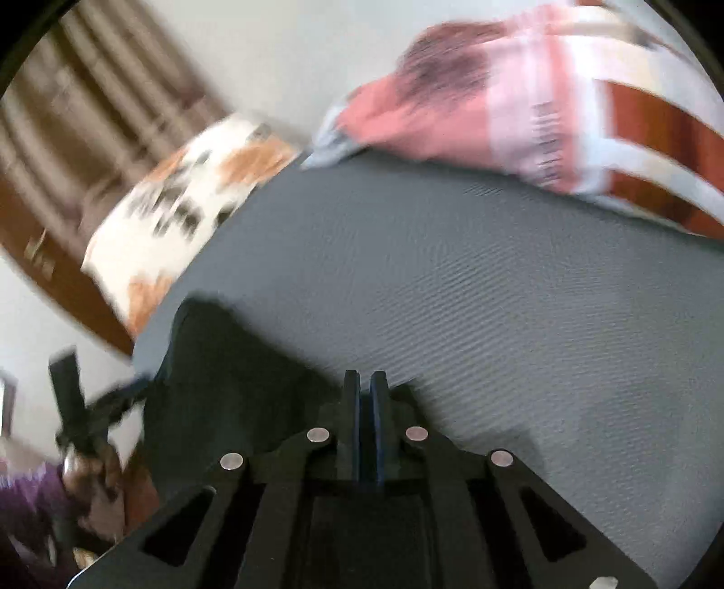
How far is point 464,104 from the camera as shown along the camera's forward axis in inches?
6.84

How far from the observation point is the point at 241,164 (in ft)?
1.714

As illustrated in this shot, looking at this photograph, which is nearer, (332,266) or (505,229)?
(505,229)

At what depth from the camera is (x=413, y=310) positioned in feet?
0.626

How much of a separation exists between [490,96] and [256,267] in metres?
0.304

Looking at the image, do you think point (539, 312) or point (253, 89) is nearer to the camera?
point (539, 312)

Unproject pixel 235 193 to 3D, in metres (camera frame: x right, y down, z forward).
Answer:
(-0.256, -0.236, 0.502)

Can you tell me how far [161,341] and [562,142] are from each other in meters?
0.522

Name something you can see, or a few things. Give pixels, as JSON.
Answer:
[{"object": "pants", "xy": [226, 376]}]

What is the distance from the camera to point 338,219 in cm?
30.1

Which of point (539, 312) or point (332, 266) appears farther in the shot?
point (332, 266)

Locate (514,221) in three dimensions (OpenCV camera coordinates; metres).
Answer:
(0.124, -0.070, 0.192)

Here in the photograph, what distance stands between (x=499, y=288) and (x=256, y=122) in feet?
2.392

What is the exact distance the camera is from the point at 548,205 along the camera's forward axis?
184 millimetres

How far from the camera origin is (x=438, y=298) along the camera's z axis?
18.7 centimetres

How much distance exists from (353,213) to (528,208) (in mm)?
182

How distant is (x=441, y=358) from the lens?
16.2 centimetres

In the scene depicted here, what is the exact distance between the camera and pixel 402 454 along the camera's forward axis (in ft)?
0.246
